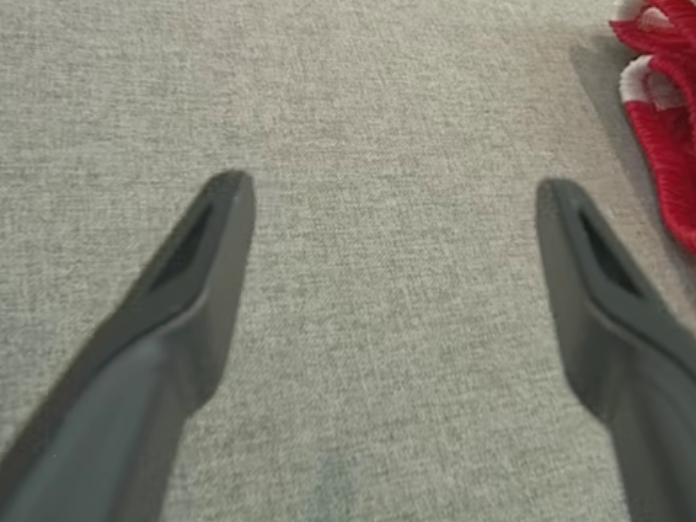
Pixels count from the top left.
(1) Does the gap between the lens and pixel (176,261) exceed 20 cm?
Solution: Nope
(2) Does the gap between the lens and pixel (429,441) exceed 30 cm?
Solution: Nope
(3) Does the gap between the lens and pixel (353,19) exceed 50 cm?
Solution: Nope
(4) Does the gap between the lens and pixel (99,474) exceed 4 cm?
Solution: Yep
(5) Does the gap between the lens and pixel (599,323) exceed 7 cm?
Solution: Yep
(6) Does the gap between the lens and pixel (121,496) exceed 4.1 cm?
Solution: Yep
